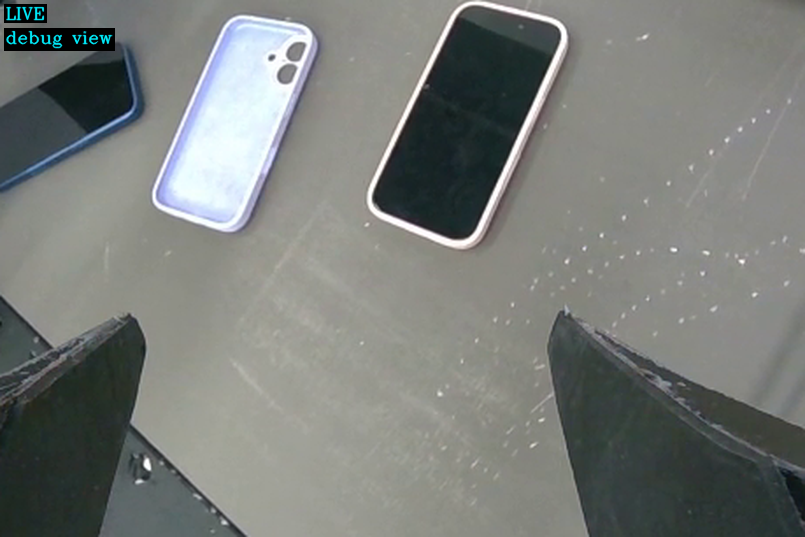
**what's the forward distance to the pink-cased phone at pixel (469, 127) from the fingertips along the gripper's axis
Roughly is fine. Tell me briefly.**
Close to 236 millimetres.

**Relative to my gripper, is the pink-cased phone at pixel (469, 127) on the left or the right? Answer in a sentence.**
It's right for the pink-cased phone at pixel (469, 127).

